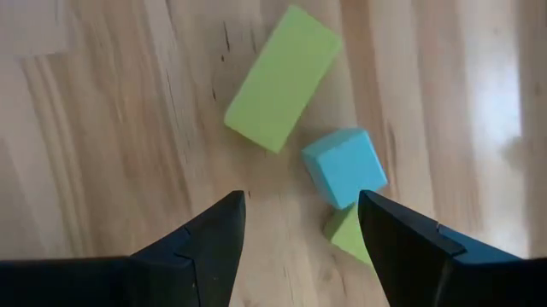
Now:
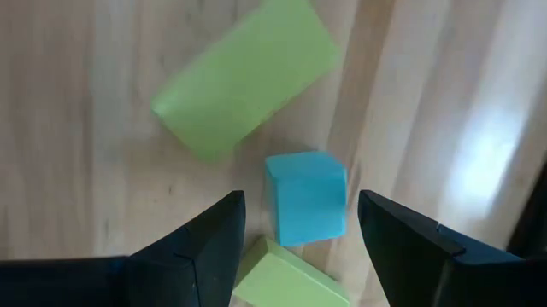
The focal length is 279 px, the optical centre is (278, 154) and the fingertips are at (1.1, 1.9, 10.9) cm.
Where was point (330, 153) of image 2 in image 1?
[359, 125]
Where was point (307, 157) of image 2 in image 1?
[339, 134]
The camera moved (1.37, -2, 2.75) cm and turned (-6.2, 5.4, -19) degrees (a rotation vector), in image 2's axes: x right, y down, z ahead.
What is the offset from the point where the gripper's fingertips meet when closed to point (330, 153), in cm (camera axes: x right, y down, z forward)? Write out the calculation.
Same point in image 1: (359, 125)
Lens distortion: small
With the camera's turn undone = (359, 125) rotated by (6.2, -5.4, 19) degrees = (342, 119)
Parallax in y = 119 - 153 = -34 px
Pixels from centre = 119 - 154 = -35 px
Depth = (focal length * move down - pixels from centre * move ahead) / parallax = (279 * (-2) - (-35) * 2.75) / (-34) = (-558 - (-96.25)) / (-34) = -461.75 / (-34) = 13.6 cm
Right of the camera = (x - centre x) * depth / focal length = (330 - 278) * 13.6 / 279 = 2.5 cm
Down from the camera = (y - centre y) * depth / focal length = (153 - 154) * 13.6 / 279 = 0.0 cm
Offset = (right, down, depth) - fingertips = (2.5, 0.0, 13.6) - (1.1, 1.9, 10.9) = (1.4, -1.9, 2.7) cm
If I closed now, would that point be between the fingertips? no
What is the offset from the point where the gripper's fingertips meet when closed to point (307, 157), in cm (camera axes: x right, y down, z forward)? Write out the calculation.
Same point in image 1: (339, 134)
Lens distortion: small
With the camera's turn undone = (339, 134) rotated by (6.2, -5.4, 19) degrees = (321, 121)
Parallax in y = 121 - 157 = -36 px
Pixels from centre = 121 - 154 = -33 px
Depth = (focal length * move down - pixels from centre * move ahead) / parallax = (279 * (-2) - (-33) * 2.75) / (-36) = (-558 - (-90.75)) / (-36) = -467.25 / (-36) = 13.0 cm
Right of the camera = (x - centre x) * depth / focal length = (307 - 278) * 13.0 / 279 = 1.4 cm
Down from the camera = (y - centre y) * depth / focal length = (157 - 154) * 13.0 / 279 = 0.1 cm
Offset = (right, down, depth) - fingertips = (1.4, 0.1, 13.0) - (1.1, 1.9, 10.9) = (0.3, -1.8, 2.1) cm
If I closed now, would that point be between the fingertips? no
